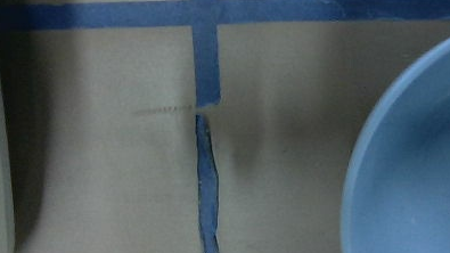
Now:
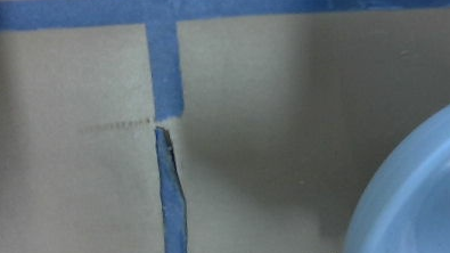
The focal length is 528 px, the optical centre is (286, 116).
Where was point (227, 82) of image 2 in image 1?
[256, 76]
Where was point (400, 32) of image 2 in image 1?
[402, 38]
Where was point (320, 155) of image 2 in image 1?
[333, 141]
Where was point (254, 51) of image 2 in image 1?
[280, 51]
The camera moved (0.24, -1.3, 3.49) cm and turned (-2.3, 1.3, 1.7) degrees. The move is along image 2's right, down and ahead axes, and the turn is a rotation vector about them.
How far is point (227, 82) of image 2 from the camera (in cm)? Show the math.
Same point in image 1: (256, 76)
Lens distortion: small
Without the rotation = (256, 76) rotated by (2.3, -1.3, -1.7) degrees = (242, 56)
Shift in y = 56 - 82 = -26 px
Pixels from centre = 56 - 116 = -60 px
Depth = (focal length × move down - pixels from centre × move ahead) / shift = (528 × (-1.3) - (-60) × 3.49) / (-26) = (-686.4 - (-209.4)) / (-26) = -477 / (-26) = 18.3 cm
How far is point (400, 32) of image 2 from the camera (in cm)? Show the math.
Same point in image 1: (402, 38)
Lens distortion: small
Without the rotation = (402, 38) rotated by (2.3, -1.3, -1.7) degrees = (388, 13)
Shift in y = 13 - 32 = -19 px
Pixels from centre = 13 - 116 = -103 px
Depth = (focal length × move down - pixels from centre × move ahead) / shift = (528 × (-1.3) - (-103) × 3.49) / (-19) = (-686.4 - (-359.47)) / (-19) = -326.93 / (-19) = 17.2 cm
